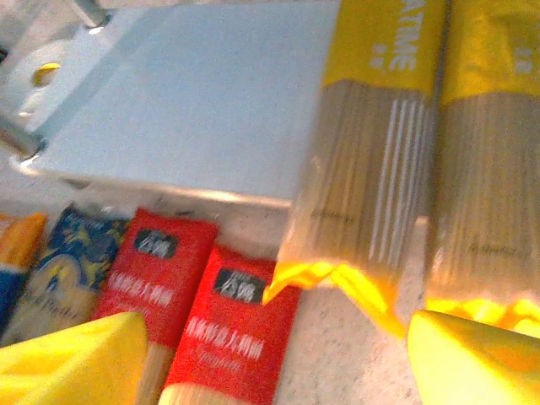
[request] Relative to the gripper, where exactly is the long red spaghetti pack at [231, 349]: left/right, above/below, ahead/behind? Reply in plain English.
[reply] 0.030 m left, 0.124 m down and 0.098 m forward, relative to the hand.
